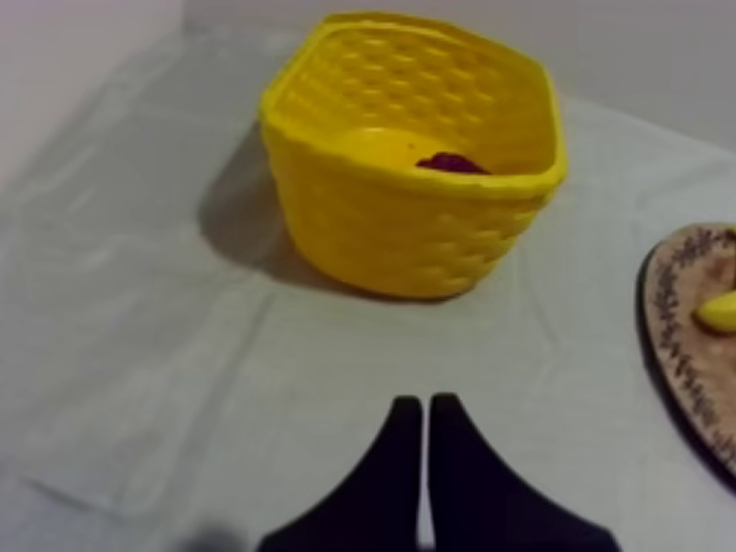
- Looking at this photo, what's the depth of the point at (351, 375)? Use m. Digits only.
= 0.343
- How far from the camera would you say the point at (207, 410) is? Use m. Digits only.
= 0.317
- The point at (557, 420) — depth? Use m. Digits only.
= 0.327
